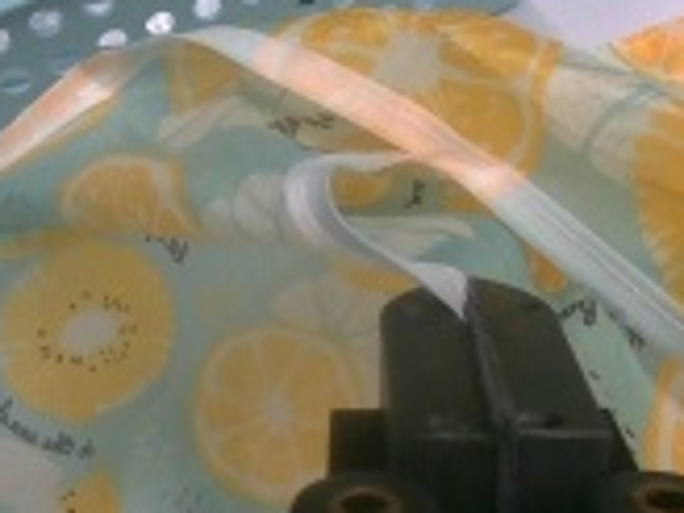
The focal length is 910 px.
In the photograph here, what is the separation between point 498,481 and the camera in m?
0.081

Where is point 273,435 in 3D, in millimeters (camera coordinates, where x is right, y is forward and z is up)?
(-18, 237, -47)

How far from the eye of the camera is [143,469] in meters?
0.241

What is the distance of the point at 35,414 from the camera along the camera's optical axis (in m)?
0.233

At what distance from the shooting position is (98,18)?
0.849 ft

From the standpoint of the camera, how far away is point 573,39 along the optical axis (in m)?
0.332

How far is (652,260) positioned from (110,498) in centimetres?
16.2

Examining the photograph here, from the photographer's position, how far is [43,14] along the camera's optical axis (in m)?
0.254

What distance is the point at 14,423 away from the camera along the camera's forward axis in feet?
0.769

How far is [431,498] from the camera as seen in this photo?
73mm

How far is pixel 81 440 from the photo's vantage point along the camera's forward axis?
238mm

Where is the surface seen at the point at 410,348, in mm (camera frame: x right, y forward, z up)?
(8, 104, -11)

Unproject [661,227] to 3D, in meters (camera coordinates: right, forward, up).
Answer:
(0.051, 0.142, 0.005)
